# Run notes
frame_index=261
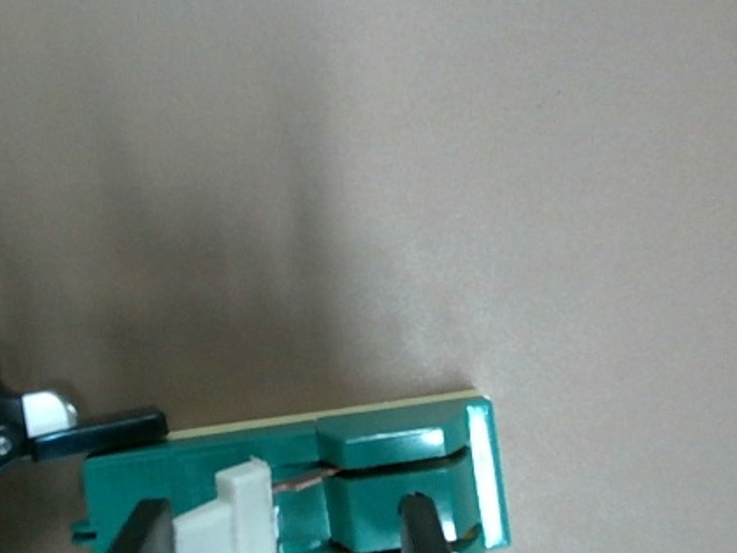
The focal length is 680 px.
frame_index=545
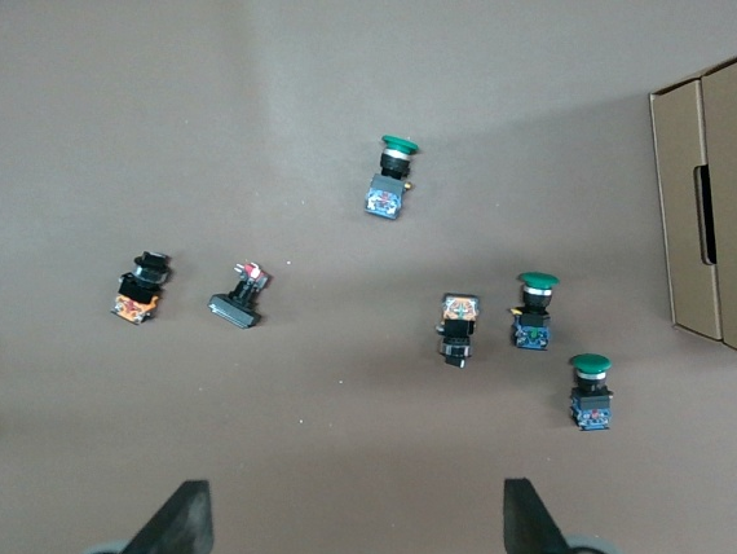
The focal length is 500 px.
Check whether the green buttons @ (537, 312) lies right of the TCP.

Yep

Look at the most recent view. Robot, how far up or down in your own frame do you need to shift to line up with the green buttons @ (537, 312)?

Up by 1.8 centimetres

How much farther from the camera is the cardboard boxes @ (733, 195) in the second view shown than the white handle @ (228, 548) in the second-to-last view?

24.3 centimetres

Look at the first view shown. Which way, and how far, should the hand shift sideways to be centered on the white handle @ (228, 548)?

Left by 1.3 centimetres

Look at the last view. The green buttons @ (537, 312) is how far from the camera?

~52.1 centimetres

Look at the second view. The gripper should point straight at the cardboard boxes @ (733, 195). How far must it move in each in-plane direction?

Right by 29.3 centimetres / up by 12.6 centimetres

